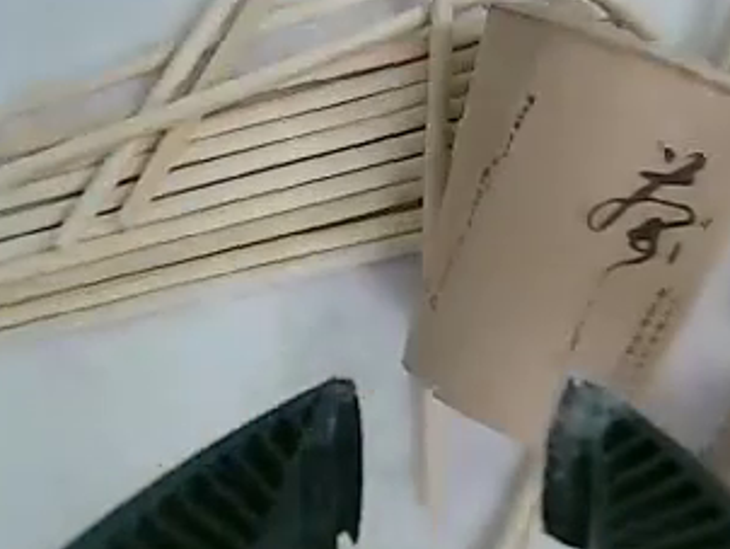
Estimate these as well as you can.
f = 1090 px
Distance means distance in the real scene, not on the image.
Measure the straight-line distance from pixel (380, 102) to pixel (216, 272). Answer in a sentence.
Going straight from pixel (380, 102) to pixel (216, 272) covers 6.0cm.

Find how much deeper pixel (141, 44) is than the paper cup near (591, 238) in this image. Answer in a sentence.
Pixel (141, 44) is farther from the camera than the paper cup near (591, 238) by 7.3cm.

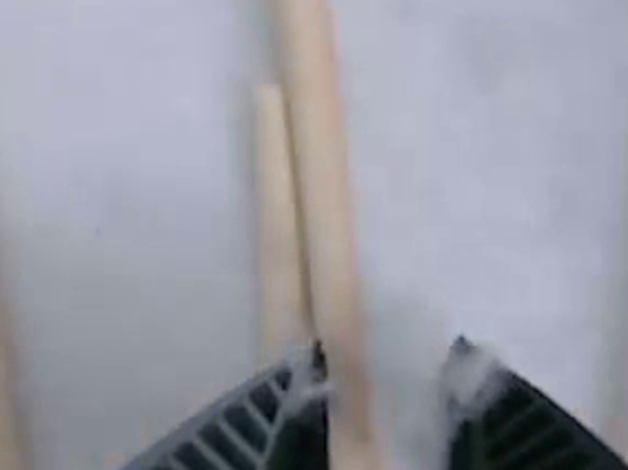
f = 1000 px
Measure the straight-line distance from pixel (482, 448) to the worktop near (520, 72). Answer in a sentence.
Going straight from pixel (482, 448) to the worktop near (520, 72) covers 4.4cm.

